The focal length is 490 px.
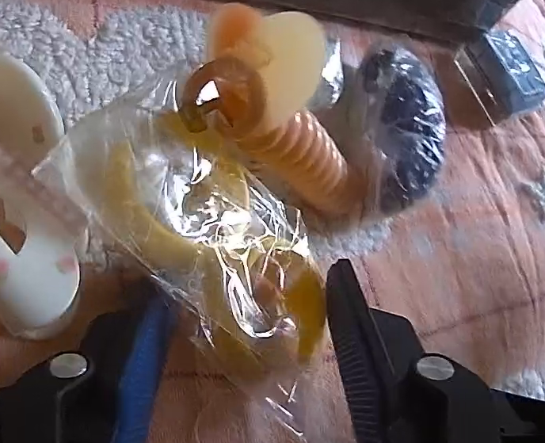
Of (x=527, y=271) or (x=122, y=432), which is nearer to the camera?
(x=122, y=432)

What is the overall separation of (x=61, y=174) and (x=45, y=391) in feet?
0.137

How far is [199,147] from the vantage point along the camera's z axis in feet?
0.343

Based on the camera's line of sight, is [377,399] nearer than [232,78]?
Yes

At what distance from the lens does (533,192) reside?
208mm

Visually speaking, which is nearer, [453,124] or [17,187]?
[17,187]

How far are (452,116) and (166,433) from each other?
0.561 feet

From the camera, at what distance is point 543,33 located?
292mm

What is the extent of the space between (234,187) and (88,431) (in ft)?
0.205

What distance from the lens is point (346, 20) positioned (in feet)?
0.631

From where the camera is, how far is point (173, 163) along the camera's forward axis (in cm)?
9.9

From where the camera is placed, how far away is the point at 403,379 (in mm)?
75

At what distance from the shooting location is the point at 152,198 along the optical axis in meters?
0.095

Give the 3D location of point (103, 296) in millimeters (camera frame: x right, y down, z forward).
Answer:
(-40, 19, 111)

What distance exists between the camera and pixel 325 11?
18.1cm

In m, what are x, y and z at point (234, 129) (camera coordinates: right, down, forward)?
(-0.008, -0.020, 0.106)

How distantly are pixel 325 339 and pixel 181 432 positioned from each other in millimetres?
47
